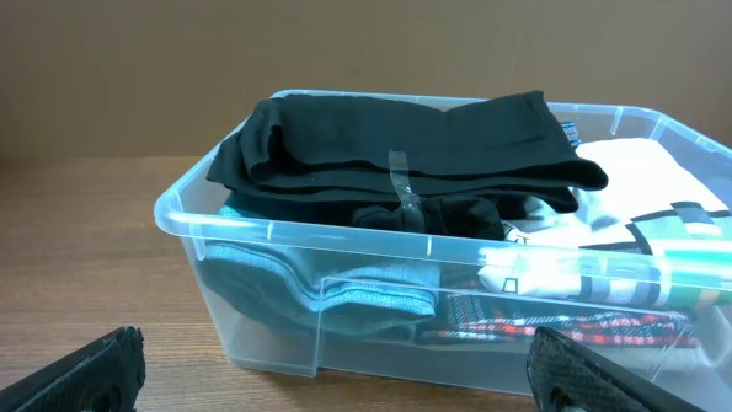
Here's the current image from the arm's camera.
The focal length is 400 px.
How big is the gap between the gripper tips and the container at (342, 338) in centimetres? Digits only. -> 17
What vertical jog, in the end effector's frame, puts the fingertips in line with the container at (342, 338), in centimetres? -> down by 12
